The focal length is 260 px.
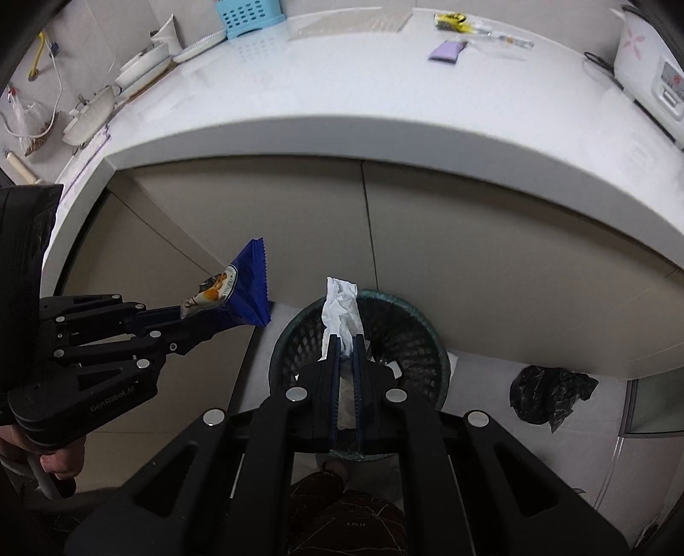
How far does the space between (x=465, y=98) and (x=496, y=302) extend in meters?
0.311

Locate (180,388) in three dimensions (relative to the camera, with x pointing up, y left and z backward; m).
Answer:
(-0.304, 0.467, -0.576)

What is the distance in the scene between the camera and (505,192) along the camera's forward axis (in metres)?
0.175

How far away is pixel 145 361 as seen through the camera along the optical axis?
93 millimetres

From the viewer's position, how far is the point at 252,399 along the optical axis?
88.9cm

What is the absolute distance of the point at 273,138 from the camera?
179 millimetres

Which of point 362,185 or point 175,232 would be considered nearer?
point 362,185

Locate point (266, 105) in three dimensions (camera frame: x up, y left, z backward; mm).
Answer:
(136, 64, -168)

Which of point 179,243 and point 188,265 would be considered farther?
point 188,265

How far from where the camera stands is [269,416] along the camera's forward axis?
0.064 meters

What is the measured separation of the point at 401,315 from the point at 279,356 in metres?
0.215

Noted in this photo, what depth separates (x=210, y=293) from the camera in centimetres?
14.5

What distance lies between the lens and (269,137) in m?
0.178

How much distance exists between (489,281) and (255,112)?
1.065 ft

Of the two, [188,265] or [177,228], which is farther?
[188,265]

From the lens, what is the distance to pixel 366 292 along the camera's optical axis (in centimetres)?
44.2

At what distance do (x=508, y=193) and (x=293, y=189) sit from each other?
0.687 ft

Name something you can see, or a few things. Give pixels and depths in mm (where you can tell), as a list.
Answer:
- crumpled white tissue [342,308]: 143 mm
- yellow wrapper [452,19]
- white countertop [384,94]: 150 mm
- blue utensil holder [248,13]
- purple wrapper [447,50]
- bin [410,324]: 446 mm
